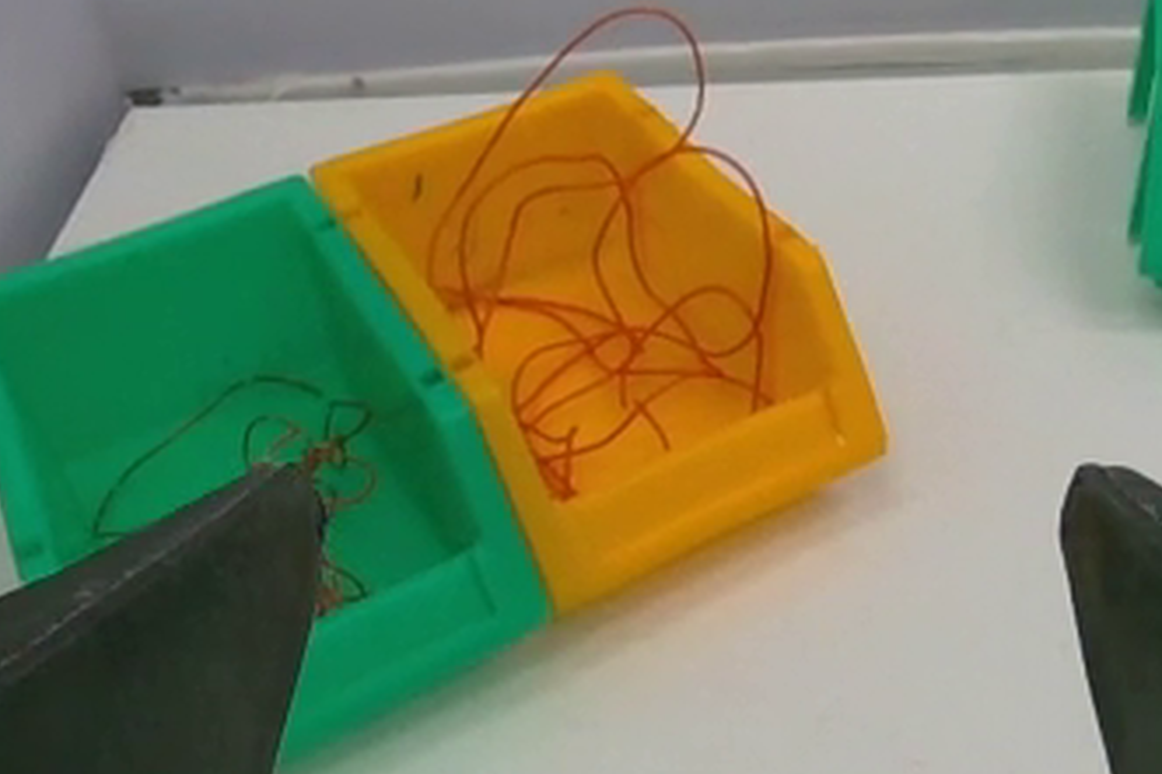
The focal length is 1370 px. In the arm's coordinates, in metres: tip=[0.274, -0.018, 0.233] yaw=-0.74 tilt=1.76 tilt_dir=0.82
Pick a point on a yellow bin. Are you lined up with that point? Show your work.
Yellow bin: at (729, 460)
Spot straight below the gripper: below the picture
Gap right in the picture ≈ -0.006 m
Gap up in the picture ≈ 0.191 m
Picture right, in the arm's axes = (cos(yaw), sin(yaw)) = (cos(-0.74), sin(-0.74)) = (0.738, -0.674)
Picture up, in the arm's axes = (-sin(yaw), cos(yaw)) = (0.674, 0.738)
Move = gap right × picture right + gap up × picture up = -0.006 × (0.738, -0.674) + 0.191 × (0.674, 0.738) = (0.124, 0.145) m
New position = tip + move = (0.274, -0.018) + (0.124, 0.145) = (0.398, 0.127) m
Distance to move = √(0.124² + 0.145²) = 0.191 m
Lined up (within 0.02 m)? 0.191 ≥ 0.02, so no
